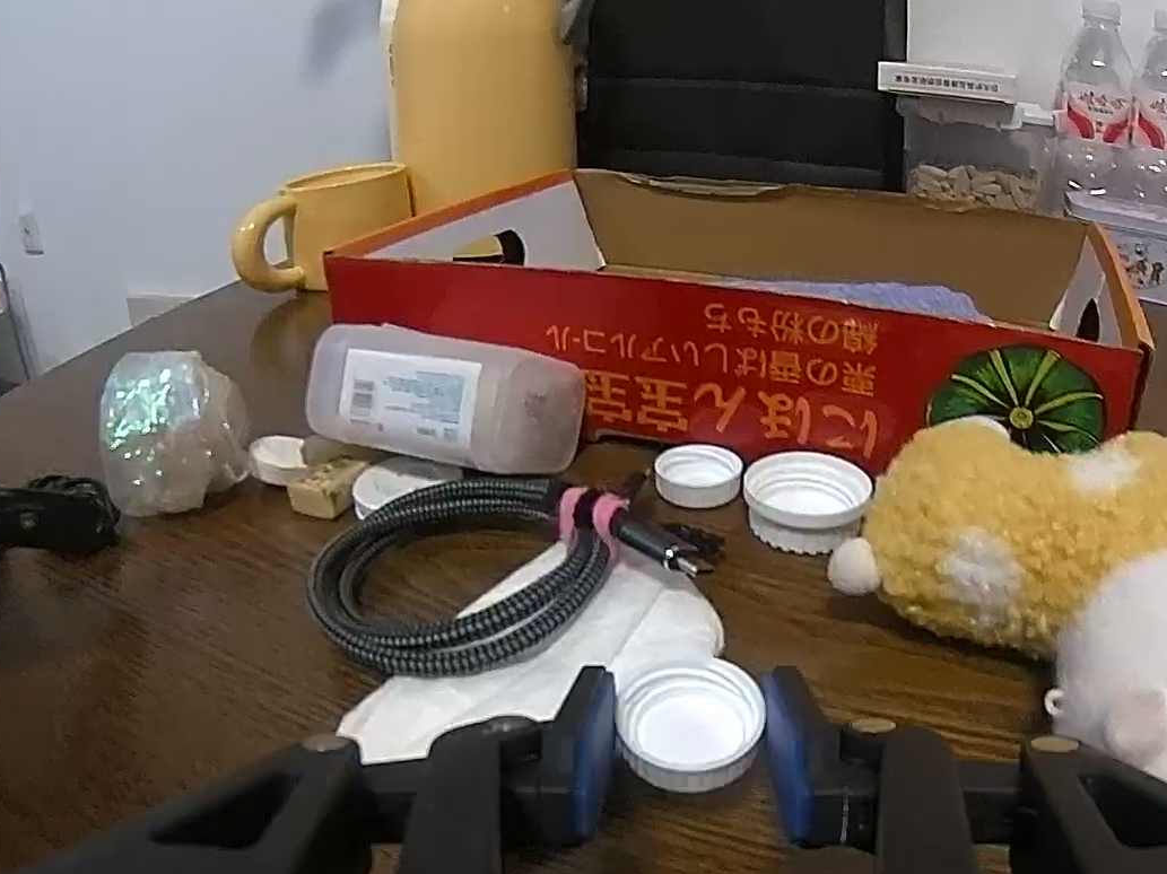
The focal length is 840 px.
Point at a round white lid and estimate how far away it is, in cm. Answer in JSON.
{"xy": [697, 477], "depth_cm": 29.1}
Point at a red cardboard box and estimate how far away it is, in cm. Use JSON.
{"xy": [678, 340], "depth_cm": 28.9}
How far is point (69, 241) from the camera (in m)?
1.20
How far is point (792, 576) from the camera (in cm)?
25.1
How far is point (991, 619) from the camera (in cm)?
20.0
